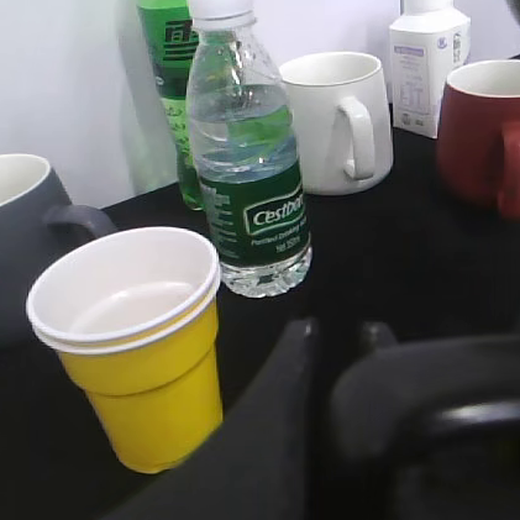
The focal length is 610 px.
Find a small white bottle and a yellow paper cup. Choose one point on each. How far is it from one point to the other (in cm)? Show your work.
Small white bottle: at (429, 51), depth: about 50.8 cm
Yellow paper cup: at (132, 347), depth: about 21.2 cm
Difference across the image: about 23.5 cm
Depth difference = 50.8 - 21.2 = 29.6 cm
Straight-line distance = sqrt(difference across the image^2 + depth difference^2) = sqrt(23.5^2 + 29.6^2) = 37.8 cm
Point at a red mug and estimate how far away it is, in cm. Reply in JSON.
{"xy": [503, 125], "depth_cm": 37.6}
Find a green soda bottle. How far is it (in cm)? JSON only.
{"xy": [169, 26], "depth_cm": 37.0}
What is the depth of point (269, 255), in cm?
33.7
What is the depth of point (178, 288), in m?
0.25
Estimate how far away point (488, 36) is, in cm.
67.7
